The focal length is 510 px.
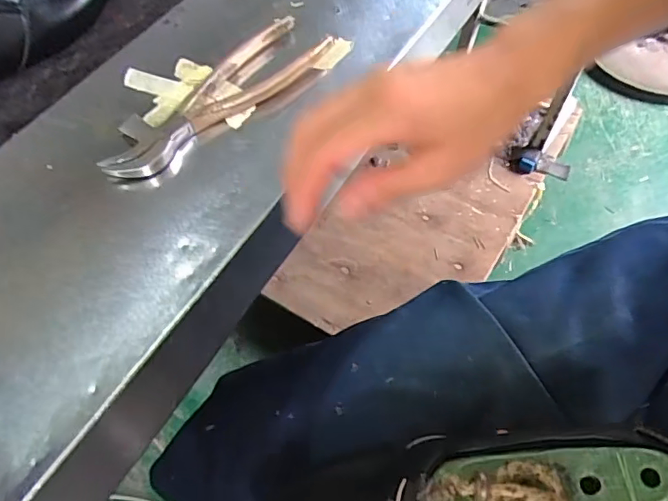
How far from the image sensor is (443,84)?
0.28 m

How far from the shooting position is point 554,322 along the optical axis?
1.238 feet

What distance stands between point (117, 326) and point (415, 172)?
0.20m

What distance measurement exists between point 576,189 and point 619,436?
1077 millimetres

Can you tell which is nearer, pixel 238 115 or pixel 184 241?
pixel 184 241

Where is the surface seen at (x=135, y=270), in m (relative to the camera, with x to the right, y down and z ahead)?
(-0.126, 0.013, 0.330)

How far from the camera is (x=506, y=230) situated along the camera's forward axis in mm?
1036

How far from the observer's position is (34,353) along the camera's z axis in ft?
1.00

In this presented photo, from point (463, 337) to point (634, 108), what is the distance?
1262 millimetres

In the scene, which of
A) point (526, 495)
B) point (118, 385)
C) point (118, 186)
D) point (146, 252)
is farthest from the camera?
point (118, 186)

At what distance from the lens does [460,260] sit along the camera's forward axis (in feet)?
3.29

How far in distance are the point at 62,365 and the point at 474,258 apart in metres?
0.83

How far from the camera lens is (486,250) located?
1.01 m

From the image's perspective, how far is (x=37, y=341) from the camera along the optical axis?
1.017 ft

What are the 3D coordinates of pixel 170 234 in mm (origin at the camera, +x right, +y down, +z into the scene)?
(-108, -11, 345)

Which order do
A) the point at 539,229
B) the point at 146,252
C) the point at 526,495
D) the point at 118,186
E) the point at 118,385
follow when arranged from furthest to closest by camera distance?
the point at 539,229 > the point at 118,186 > the point at 146,252 > the point at 118,385 > the point at 526,495

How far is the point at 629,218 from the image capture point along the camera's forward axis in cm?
117.4

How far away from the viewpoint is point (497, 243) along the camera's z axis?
1024mm

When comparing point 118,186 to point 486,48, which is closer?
point 486,48

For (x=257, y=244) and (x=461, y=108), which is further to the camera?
(x=257, y=244)

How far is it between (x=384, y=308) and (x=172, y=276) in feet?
2.23

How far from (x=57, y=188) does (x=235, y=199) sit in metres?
0.13

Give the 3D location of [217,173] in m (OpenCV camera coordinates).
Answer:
(-0.084, -0.056, 0.374)
